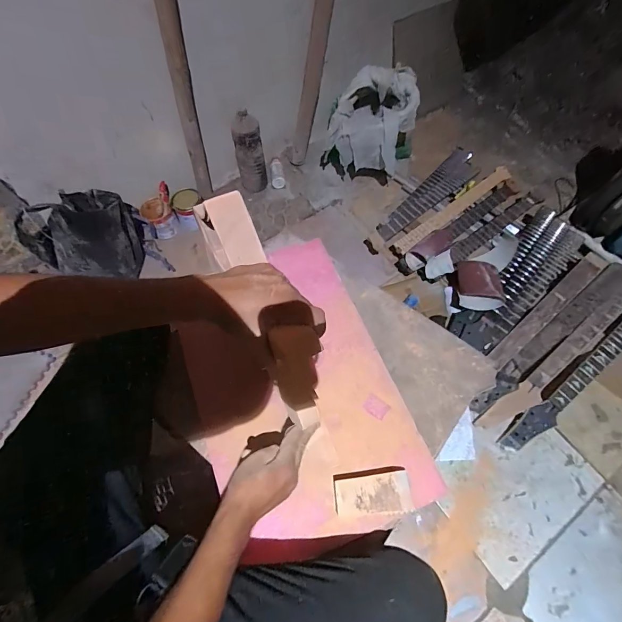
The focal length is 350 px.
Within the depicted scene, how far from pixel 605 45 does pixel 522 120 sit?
31.2 cm

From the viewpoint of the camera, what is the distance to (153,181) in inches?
47.78

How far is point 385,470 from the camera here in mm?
555

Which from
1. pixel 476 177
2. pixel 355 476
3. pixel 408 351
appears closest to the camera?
pixel 355 476

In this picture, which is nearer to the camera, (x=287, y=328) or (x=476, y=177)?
(x=287, y=328)

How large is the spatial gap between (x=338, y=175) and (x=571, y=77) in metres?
0.92

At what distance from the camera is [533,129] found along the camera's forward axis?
56.98 inches

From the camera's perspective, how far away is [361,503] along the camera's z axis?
1.761 ft

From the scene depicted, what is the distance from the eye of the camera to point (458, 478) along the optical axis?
36.47 inches

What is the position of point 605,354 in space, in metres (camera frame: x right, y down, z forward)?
(0.823, 0.123, 0.982)

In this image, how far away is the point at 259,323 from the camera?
393 millimetres

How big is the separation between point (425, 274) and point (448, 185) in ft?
1.32

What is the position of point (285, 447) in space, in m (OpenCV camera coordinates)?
(-0.035, 0.187, 0.481)

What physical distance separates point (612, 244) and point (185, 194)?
1.41 m

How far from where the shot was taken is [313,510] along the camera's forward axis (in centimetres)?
53.7

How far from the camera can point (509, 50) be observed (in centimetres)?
138.8

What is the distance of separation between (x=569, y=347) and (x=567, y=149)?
0.90m

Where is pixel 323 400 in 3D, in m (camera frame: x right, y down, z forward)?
(0.021, 0.153, 0.604)

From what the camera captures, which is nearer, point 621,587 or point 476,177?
point 621,587

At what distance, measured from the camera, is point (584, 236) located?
1150 millimetres

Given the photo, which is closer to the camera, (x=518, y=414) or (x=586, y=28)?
(x=518, y=414)

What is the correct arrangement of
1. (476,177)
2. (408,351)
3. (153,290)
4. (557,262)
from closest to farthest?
(153,290) → (408,351) → (557,262) → (476,177)

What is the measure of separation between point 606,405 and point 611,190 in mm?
658
